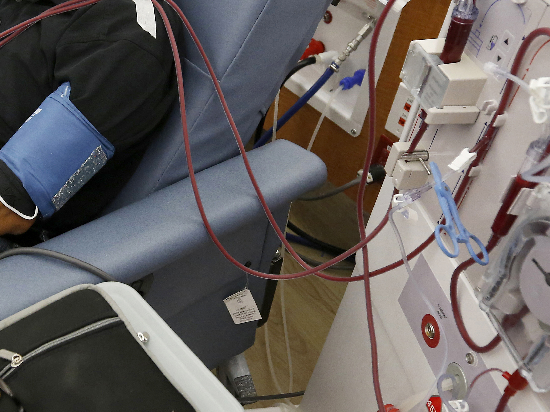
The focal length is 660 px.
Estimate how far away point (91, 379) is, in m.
0.602
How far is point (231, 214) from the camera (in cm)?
84.5
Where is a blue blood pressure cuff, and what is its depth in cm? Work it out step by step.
Location: (48, 159)
Opposite edges: (8, 206), (83, 117)
Size in the image = sqrt((83 - 8)^2 + (206 - 117)^2) = 116 px
Actual size: about 14.8 cm
Depth = focal length * actual size / size in the image = 660 * 14.8 / 116 = 84.2 cm
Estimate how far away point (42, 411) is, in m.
0.581
